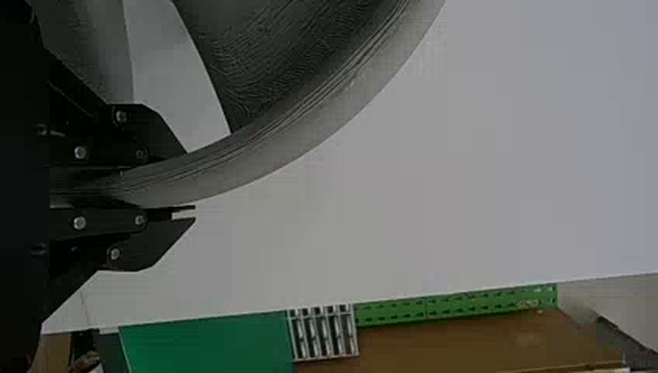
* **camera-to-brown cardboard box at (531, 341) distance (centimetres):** 112.9
